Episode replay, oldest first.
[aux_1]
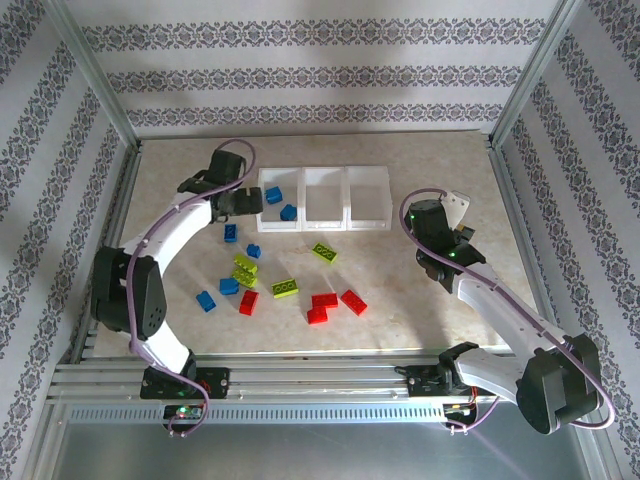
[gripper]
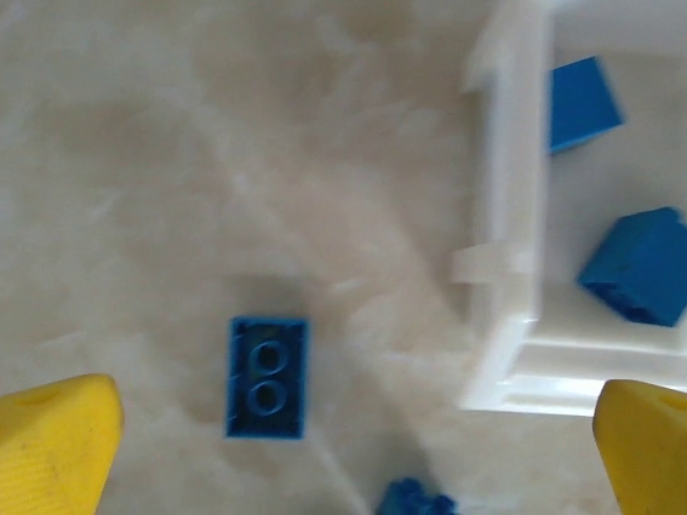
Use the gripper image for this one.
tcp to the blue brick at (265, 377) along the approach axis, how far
Approx. 81 mm.
